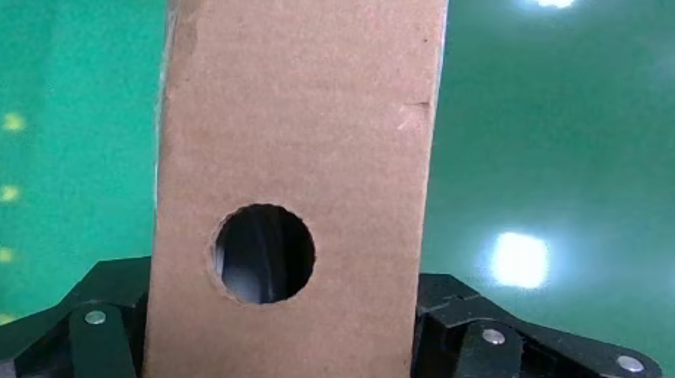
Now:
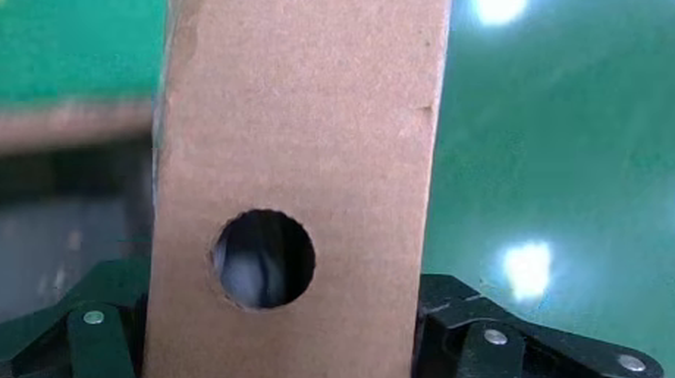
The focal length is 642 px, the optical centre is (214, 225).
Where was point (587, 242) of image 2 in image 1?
out of view
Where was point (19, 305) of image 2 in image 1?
out of view
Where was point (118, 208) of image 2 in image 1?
out of view
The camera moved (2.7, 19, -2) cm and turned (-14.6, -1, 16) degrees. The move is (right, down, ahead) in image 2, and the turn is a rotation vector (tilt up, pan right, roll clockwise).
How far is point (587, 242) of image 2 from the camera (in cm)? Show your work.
Same point in image 1: out of view, so can't triangulate
Estimated depth ≈ 72.2 cm
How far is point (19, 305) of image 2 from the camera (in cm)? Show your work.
Same point in image 1: out of view, so can't triangulate
Estimated depth ≈ 58.6 cm
